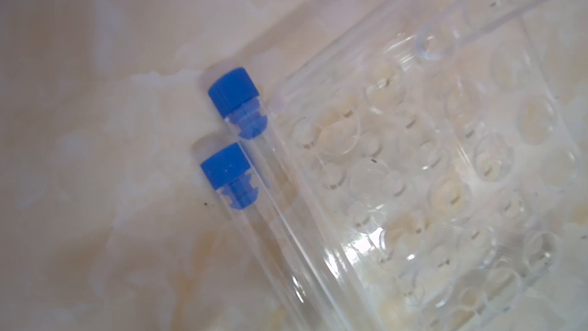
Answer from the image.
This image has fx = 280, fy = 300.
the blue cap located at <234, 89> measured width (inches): 0.6
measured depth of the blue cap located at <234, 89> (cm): 10.2
